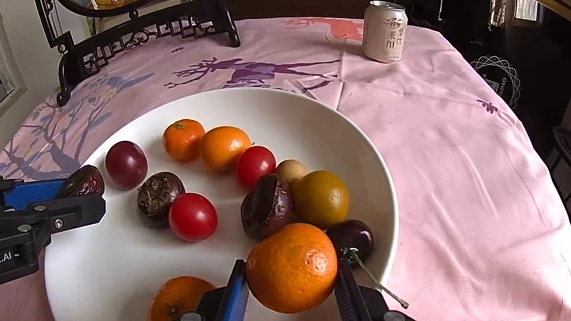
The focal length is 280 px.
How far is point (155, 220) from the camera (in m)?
0.17
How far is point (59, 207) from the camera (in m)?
0.11
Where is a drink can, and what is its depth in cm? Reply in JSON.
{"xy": [385, 20], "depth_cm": 31.3}
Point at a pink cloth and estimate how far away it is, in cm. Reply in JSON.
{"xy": [487, 252], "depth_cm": 15.8}
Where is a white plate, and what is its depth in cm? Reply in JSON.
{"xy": [105, 272], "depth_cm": 16.1}
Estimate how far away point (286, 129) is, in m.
0.23
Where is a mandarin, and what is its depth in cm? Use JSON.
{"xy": [291, 269], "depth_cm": 10.2}
